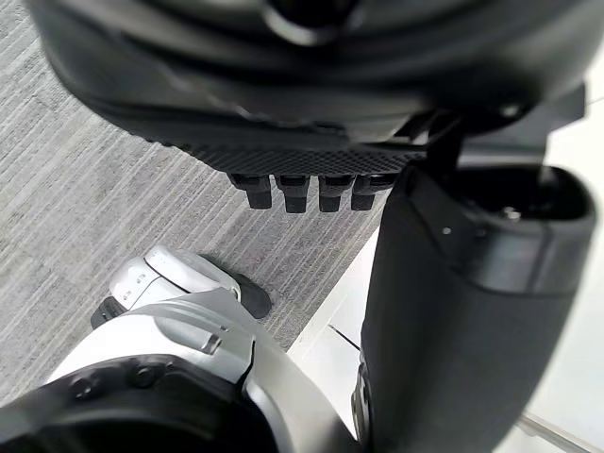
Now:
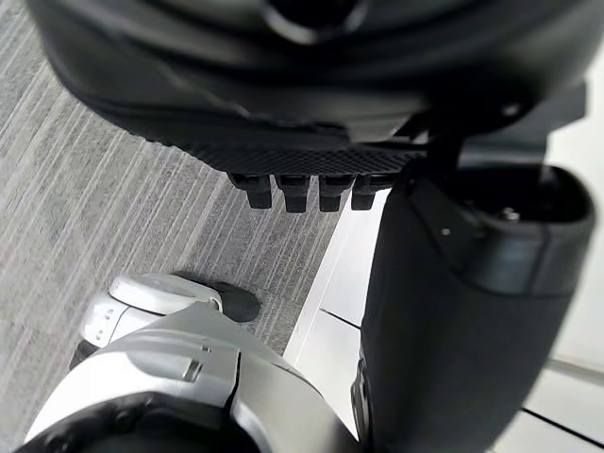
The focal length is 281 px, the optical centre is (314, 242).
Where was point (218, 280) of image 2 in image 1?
[238, 272]
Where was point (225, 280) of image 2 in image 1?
[244, 274]
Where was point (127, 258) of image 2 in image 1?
[162, 230]
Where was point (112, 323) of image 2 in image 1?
[141, 287]
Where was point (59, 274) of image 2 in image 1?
[97, 230]
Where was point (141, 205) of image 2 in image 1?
[186, 184]
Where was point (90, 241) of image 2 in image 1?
[132, 206]
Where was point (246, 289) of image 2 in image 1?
[262, 287]
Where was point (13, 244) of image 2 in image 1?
[63, 193]
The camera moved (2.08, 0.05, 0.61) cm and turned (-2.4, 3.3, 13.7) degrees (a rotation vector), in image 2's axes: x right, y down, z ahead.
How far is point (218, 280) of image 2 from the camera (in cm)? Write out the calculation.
Match in image 1: (238, 272)
Lens distortion: small
Corrected for the turn = (238, 272) rotated by (2.4, -3.3, -13.7) degrees = (229, 280)
Parallax in x = 229 - 218 = 11 px
Pixels from centre = 229 - 314 = -85 px
Depth = (focal length × move right - pixels from centre × move ahead) / parallax = (281 × 2.08 - (-85) × 0.61) / 11 = (584.48 - (-51.85)) / 11 = 636.33 / 11 = 57.8 cm
